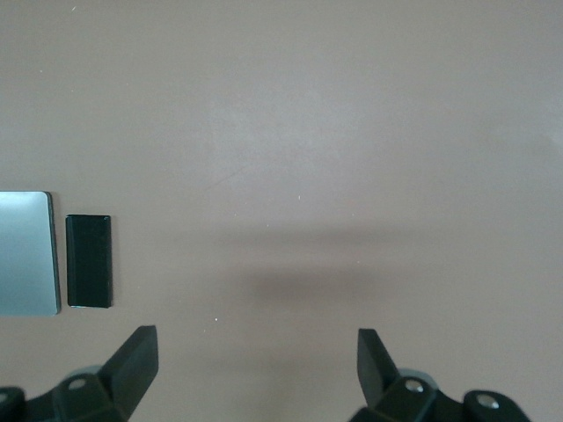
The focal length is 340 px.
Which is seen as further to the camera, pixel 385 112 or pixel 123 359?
pixel 385 112

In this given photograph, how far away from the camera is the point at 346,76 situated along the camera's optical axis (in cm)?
53.4

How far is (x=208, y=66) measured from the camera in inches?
21.15

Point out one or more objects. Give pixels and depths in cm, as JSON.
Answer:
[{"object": "black phone", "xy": [89, 261], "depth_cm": 56.7}]

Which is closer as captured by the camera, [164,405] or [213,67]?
[213,67]

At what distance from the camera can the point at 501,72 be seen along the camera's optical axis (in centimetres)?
52.8

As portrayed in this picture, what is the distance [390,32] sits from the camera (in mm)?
526

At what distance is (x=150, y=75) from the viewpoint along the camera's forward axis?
1.773 ft

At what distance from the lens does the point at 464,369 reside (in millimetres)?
576

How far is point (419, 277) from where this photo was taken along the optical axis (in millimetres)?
563

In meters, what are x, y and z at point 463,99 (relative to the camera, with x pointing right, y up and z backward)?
(0.283, 0.178, -0.534)

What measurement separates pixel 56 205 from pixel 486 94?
2.371 ft

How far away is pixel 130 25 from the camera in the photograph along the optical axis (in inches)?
21.01

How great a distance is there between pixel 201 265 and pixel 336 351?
27.2 cm

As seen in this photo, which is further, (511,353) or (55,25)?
(511,353)

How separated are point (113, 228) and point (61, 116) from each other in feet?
0.66

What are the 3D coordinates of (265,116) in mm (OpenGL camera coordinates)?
(-30, 153, -543)

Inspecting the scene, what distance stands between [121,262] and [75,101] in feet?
0.90
